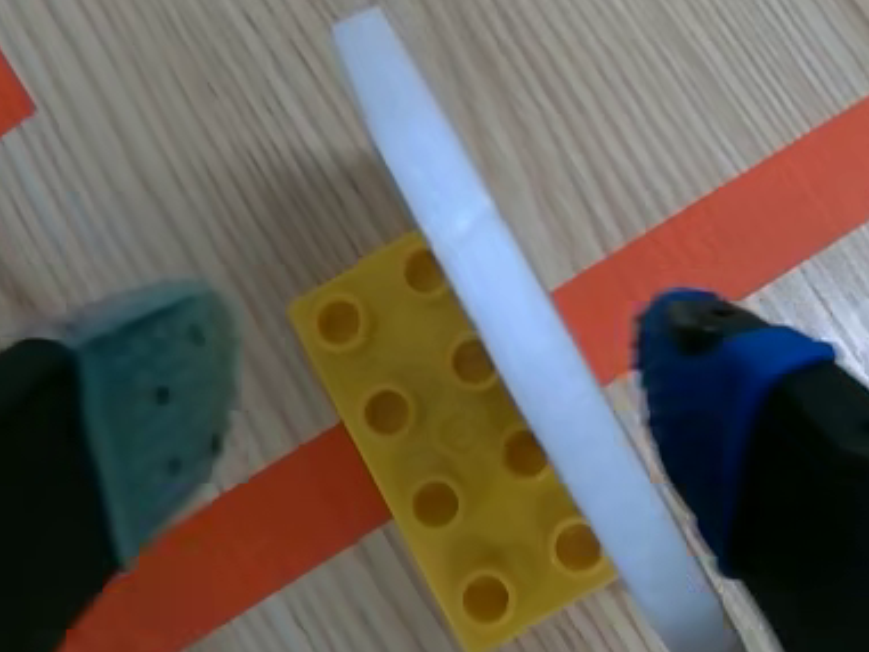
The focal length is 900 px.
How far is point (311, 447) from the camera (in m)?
0.168
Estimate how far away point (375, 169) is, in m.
0.177
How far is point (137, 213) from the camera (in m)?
0.176
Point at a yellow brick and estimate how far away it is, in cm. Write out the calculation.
Pixel: (496, 534)
Edges: (345, 275), (542, 616)
Apparent size = √((542 - 345)² + (616 - 275)²) = 394 px
Real size ≈ 6.3 cm
Depth = focal length · real size / apparent size = 900 · 6.3 / 394 = 14.4 cm
